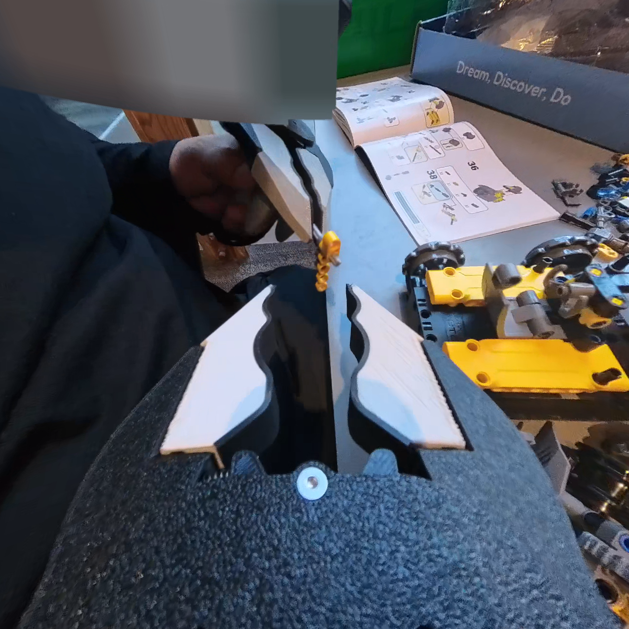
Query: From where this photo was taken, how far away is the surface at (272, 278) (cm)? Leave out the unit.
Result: 37.0
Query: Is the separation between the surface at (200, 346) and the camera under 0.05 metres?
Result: no
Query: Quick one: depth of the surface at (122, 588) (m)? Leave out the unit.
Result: 0.039
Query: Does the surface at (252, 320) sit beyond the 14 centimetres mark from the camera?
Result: no
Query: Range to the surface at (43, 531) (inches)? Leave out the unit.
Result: 3.9
